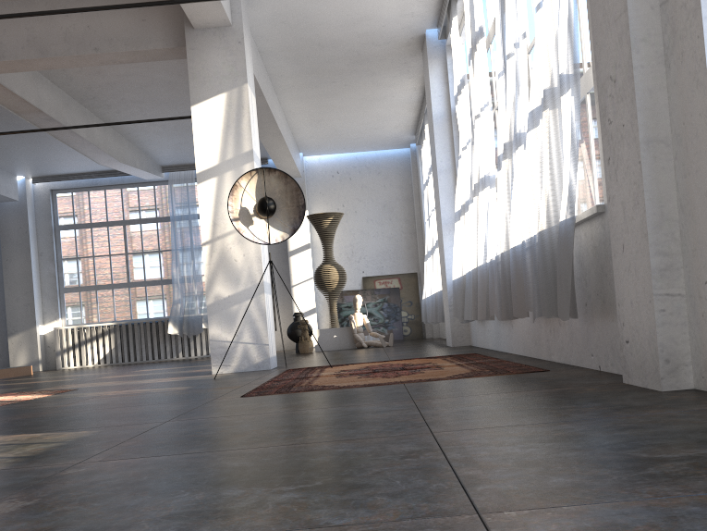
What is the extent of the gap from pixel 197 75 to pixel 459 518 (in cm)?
757

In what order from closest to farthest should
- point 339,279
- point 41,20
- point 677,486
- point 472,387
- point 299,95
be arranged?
point 677,486, point 472,387, point 41,20, point 299,95, point 339,279

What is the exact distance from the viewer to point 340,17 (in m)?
9.74

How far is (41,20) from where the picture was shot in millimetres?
8628

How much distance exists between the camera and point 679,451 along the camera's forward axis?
1.83 metres

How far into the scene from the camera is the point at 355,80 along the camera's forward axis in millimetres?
12202

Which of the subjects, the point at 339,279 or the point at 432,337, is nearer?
the point at 339,279

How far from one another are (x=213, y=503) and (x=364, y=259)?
1545 cm

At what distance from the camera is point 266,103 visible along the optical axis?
1125cm

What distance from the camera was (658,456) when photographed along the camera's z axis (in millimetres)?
1803

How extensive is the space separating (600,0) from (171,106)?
33.3ft

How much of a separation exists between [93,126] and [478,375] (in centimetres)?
811

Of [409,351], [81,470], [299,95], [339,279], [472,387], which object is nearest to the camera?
[81,470]

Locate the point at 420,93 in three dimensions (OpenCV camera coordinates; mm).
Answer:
(1062, -2725, 13196)

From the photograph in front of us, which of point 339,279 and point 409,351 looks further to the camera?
point 339,279

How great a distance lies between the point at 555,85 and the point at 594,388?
1917mm

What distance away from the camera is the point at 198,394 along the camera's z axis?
5.29 metres

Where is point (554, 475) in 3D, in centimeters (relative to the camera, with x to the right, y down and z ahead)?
(42, 44, 169)

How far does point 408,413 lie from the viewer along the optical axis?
3132mm

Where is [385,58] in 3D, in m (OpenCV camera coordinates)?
(0.44, -2.81, 11.35)

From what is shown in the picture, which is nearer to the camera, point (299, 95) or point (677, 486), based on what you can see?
point (677, 486)

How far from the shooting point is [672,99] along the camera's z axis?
316cm

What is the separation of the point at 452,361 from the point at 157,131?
925 centimetres
